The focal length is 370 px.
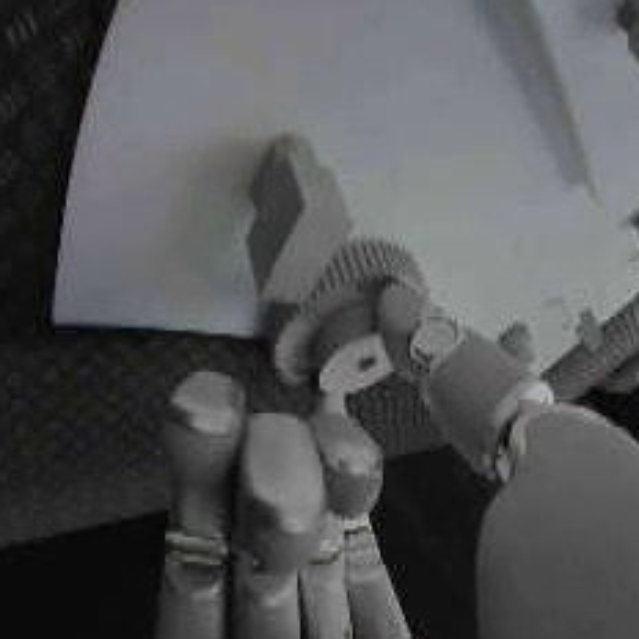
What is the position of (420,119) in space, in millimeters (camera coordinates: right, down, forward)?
(25, -45, 97)

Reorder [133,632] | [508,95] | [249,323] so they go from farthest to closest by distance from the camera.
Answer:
1. [133,632]
2. [249,323]
3. [508,95]

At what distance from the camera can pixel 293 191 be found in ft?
0.239

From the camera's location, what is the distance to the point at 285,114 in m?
0.087

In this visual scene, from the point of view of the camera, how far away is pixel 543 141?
112mm

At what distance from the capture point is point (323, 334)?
0.418ft

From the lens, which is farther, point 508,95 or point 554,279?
point 554,279

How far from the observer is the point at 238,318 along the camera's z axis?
0.431 feet

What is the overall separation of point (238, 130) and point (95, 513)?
0.598 feet

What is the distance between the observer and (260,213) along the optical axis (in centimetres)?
8.4

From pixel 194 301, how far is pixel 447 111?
0.086 m

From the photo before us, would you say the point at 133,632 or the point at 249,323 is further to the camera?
the point at 133,632

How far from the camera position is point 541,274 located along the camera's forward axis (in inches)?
7.15

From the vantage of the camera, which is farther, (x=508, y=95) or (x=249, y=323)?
(x=249, y=323)

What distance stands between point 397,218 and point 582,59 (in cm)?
7.1

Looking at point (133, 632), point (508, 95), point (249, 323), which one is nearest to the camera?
point (508, 95)

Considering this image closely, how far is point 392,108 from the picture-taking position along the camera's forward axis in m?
0.093

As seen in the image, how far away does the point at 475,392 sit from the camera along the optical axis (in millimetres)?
80

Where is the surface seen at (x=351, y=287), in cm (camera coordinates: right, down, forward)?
(1.0, -0.8, 12.2)

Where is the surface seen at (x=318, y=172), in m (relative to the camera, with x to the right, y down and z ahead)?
(-0.001, -0.025, 0.078)

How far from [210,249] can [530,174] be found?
110mm

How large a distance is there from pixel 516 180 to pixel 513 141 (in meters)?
0.017
